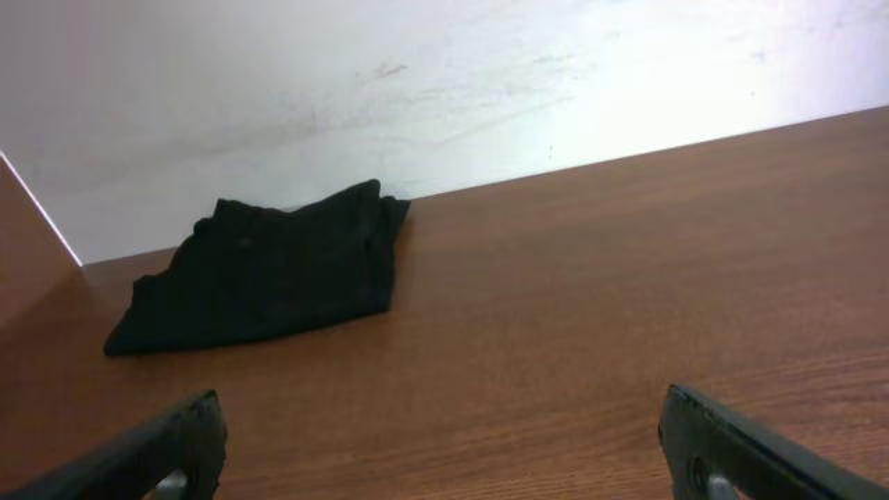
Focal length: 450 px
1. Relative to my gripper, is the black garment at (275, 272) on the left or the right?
left
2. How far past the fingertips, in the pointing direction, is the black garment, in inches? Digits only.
14.0
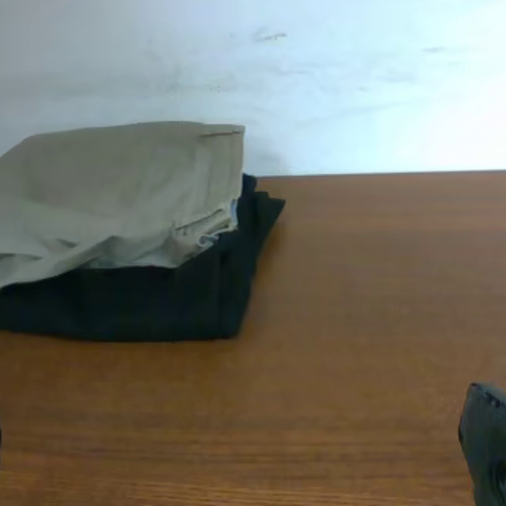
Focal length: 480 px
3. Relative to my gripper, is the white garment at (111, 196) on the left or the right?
left
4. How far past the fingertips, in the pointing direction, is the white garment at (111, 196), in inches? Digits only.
14.6
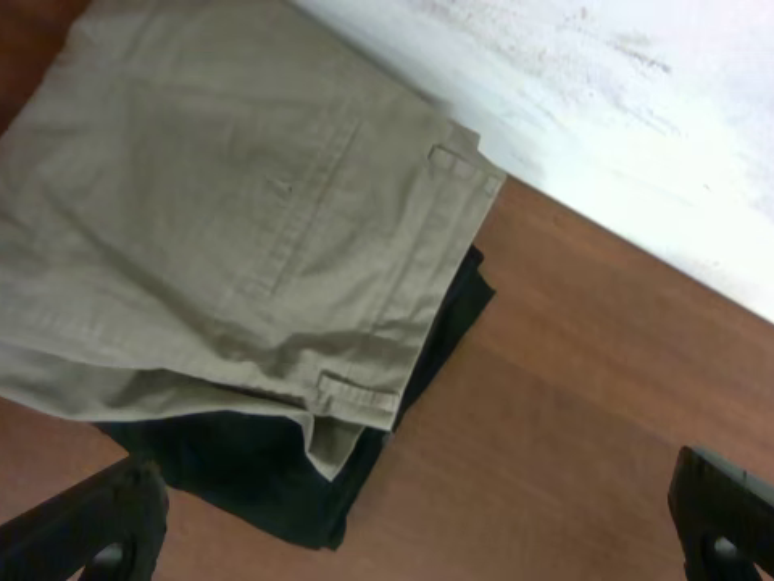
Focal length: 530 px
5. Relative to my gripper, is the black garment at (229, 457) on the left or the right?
left
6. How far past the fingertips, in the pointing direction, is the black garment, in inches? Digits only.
7.2
